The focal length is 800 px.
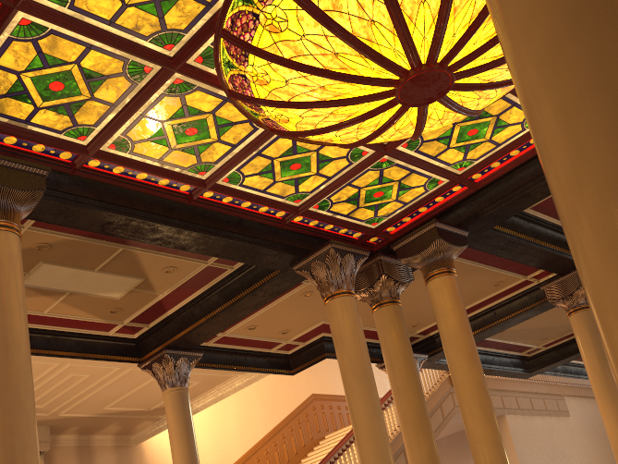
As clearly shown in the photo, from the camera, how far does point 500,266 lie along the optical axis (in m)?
11.5

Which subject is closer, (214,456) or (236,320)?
(236,320)

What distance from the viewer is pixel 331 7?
5547 mm

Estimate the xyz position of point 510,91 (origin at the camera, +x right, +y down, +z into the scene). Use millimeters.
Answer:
(1781, -1237, 7359)

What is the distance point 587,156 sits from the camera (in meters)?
1.78

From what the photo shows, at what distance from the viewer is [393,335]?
9260 millimetres

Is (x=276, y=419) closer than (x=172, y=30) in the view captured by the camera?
No

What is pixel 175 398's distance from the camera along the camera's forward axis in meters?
10.7

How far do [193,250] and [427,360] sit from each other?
6843mm

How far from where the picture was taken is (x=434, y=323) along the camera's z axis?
1316 centimetres

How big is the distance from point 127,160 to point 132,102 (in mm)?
806

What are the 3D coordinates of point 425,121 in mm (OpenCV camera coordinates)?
(946, -891, 6751)

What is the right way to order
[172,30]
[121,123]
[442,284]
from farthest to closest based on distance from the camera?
[442,284] → [121,123] → [172,30]

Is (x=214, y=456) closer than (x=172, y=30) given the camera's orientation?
No

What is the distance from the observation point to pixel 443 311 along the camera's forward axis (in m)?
8.78

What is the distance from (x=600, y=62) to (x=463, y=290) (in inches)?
413

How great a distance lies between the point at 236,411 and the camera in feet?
59.8

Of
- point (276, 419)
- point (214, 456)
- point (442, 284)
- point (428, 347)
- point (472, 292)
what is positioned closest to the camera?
point (442, 284)

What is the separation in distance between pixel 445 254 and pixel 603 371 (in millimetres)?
3548

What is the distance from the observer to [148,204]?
7707 mm

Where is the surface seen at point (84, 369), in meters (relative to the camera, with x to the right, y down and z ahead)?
(-3.36, 2.07, 12.00)

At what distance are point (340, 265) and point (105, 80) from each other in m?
3.61

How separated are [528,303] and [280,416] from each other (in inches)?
329
